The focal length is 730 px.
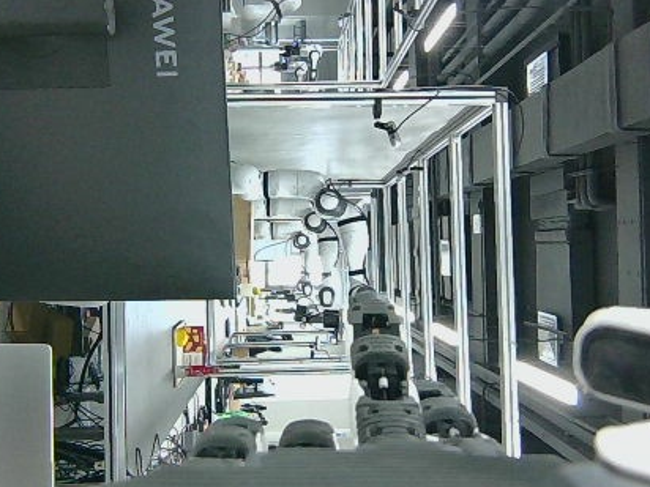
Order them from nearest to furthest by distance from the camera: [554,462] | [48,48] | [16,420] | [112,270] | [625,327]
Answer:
[554,462] → [625,327] → [48,48] → [112,270] → [16,420]

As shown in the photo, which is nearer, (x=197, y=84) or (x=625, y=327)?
(x=625, y=327)

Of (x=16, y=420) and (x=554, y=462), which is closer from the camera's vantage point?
(x=554, y=462)

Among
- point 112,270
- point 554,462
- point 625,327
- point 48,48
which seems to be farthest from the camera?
point 112,270

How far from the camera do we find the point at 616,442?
88mm

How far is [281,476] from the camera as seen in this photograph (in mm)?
107

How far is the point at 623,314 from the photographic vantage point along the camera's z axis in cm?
16.3

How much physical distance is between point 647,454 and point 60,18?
0.599 m

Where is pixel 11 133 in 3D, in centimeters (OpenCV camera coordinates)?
(-28.8, -10.2, 66.6)

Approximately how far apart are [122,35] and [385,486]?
60.8 cm

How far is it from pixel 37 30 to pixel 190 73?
0.430 ft

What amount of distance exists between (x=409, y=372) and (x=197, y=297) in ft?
1.714

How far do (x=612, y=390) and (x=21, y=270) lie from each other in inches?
25.82

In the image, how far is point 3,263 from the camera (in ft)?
2.326

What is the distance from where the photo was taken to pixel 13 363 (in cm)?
80.2

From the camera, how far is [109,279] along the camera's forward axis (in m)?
0.710

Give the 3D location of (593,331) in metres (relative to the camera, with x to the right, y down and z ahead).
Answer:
(0.062, 0.020, 0.169)

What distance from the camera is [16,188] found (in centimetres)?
68.2

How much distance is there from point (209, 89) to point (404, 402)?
0.513m

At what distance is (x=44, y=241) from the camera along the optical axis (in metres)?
0.699

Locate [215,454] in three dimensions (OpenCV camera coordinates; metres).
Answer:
(-0.023, 0.043, 0.150)

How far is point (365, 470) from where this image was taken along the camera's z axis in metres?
0.109
